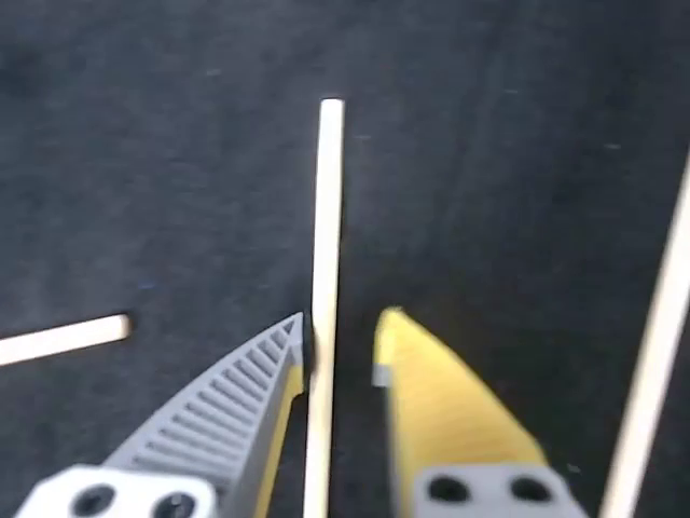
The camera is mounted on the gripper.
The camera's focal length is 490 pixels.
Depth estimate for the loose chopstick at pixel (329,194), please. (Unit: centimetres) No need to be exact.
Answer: 12cm
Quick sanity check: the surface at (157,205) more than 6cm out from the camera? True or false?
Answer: True
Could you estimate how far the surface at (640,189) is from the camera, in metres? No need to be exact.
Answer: 0.11m
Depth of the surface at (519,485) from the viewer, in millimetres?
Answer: 76mm
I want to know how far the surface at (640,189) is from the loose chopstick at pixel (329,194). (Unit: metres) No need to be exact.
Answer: 0.07m
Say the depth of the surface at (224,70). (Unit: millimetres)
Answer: 110mm
